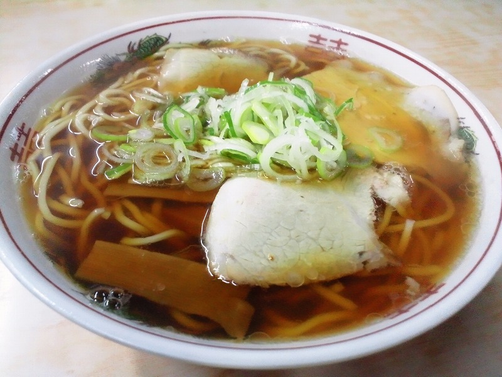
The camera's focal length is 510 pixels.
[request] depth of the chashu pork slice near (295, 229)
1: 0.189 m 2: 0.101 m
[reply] 1
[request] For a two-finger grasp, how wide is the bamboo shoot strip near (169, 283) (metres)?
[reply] 0.017 m.
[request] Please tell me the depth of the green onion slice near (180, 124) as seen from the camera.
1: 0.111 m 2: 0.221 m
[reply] 2
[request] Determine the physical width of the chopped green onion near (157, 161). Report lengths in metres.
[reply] 0.016 m.
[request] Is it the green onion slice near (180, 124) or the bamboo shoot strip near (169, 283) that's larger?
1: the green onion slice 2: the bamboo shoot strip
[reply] 2
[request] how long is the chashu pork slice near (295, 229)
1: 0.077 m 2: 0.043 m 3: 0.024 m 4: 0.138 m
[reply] 1
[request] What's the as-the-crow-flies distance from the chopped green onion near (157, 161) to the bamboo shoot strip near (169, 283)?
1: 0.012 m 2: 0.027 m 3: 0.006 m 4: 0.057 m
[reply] 4
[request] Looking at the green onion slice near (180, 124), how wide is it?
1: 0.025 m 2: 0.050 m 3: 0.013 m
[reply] 3
